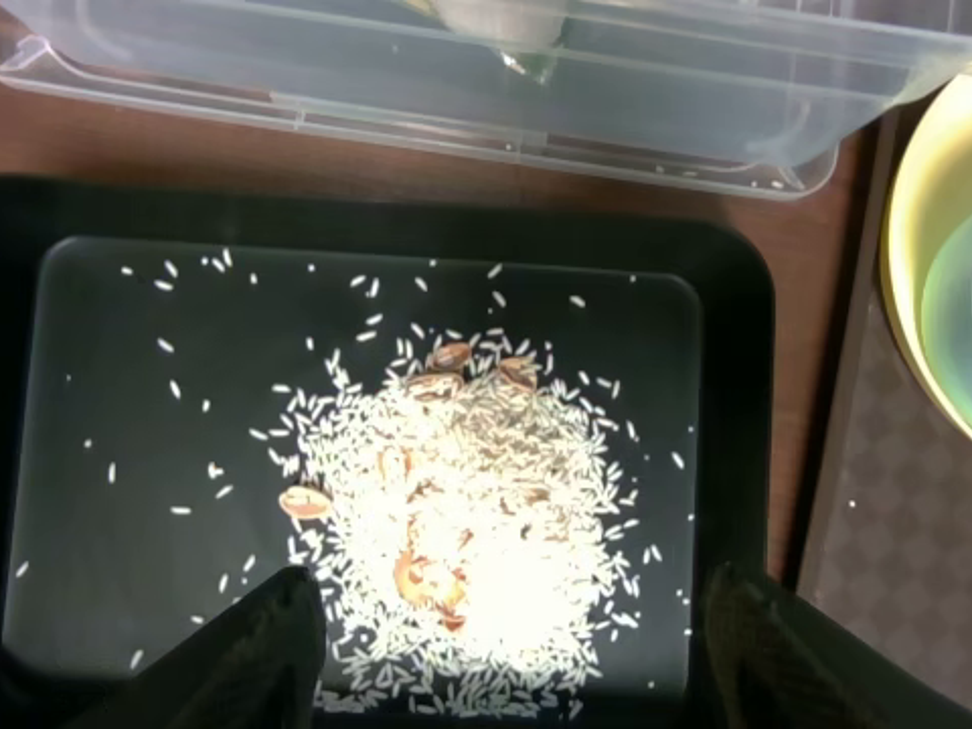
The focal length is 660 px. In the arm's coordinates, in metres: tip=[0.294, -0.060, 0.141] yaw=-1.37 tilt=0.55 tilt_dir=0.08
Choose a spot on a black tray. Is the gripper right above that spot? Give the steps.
Black tray: pixel (7, 219)
Going straight down, the gripper lands at: (476, 494)
Error right in the picture ≈ -0.158 m
Error up in the picture ≈ 0.090 m
Picture right, in the arm's axes = (cos(yaw), sin(yaw)) = (cos(-1.37), sin(-1.37)) = (0.199, -0.980)
Picture up, in the arm's axes = (-sin(yaw), cos(yaw)) = (0.980, 0.199)
Move = error right × picture right + error up × picture up = -0.158 × (0.199, -0.980) + 0.090 × (0.980, 0.199) = (0.057, 0.173) m
Target = tip + move = (0.294, -0.060) + (0.057, 0.173) = (0.351, 0.113) m
Distance to move = √(0.057² + 0.173²) = 0.182 m
Lined up (within 0.02 m)? 0.182 ≥ 0.02, so no
